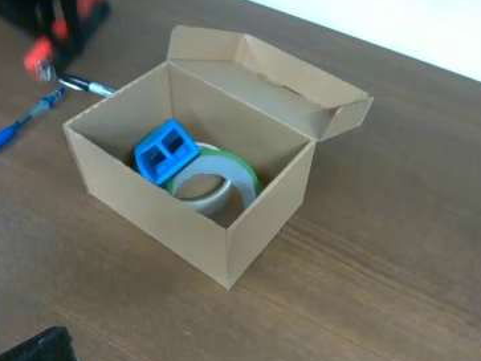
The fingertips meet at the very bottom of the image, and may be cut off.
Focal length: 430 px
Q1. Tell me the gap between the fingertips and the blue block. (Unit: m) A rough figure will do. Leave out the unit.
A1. 0.33

